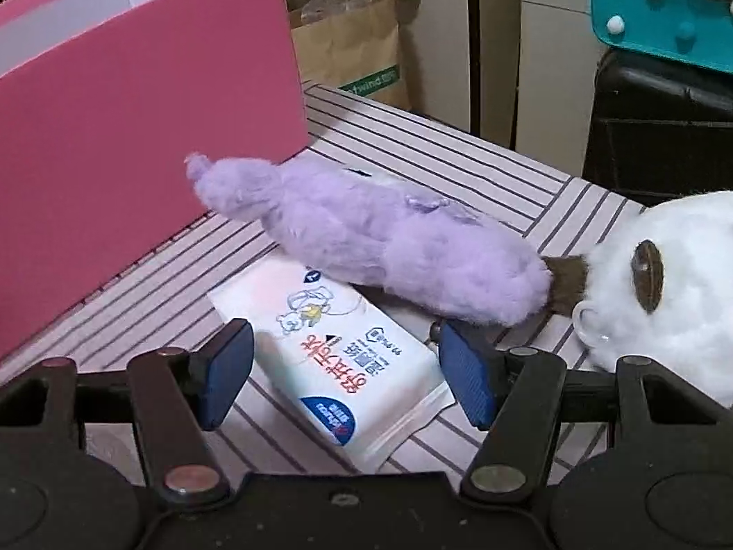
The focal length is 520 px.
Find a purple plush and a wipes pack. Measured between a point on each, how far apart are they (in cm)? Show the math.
Purple plush: at (374, 246), depth ~ 15.7 cm
Wipes pack: at (346, 357), depth ~ 15.7 cm
Gap across the image ~ 3.6 cm
Depth gap = 15.7 - 15.7 = 0.0 cm
Straight-line distance = sqrt(gap across the image**2 + depth gap**2) = sqrt(3.6**2 + 0.0**2) = 3.6 cm
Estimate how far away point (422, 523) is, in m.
0.050
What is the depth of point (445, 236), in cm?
15.1
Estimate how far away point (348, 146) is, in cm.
28.4
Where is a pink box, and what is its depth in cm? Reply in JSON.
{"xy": [41, 163], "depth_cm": 17.7}
